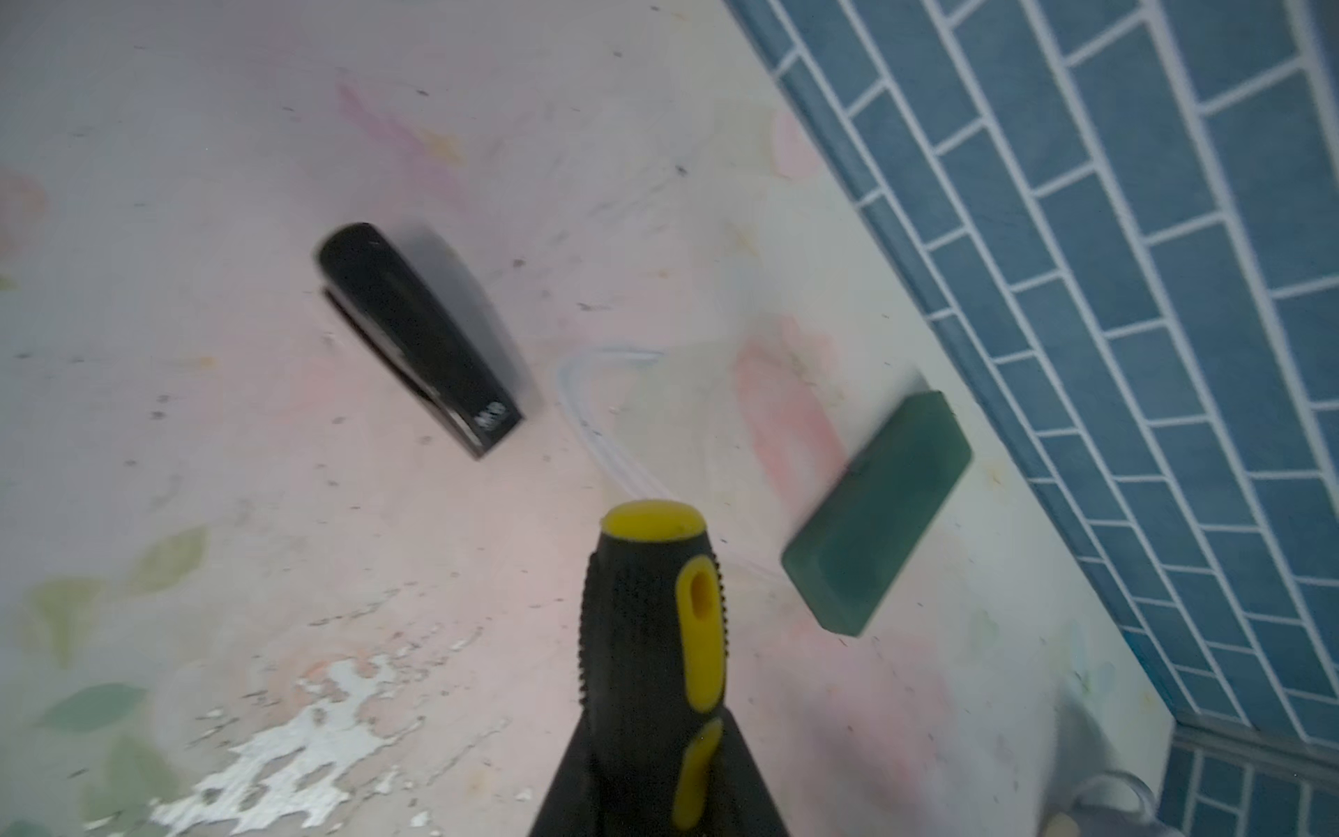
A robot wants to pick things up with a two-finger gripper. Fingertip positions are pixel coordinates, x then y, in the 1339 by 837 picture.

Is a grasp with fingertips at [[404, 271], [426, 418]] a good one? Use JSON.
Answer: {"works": false, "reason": "too_narrow"}

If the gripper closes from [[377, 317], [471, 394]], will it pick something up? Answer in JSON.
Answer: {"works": false, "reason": "too_narrow"}

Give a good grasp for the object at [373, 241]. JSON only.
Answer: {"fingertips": [[379, 392], [470, 324]]}

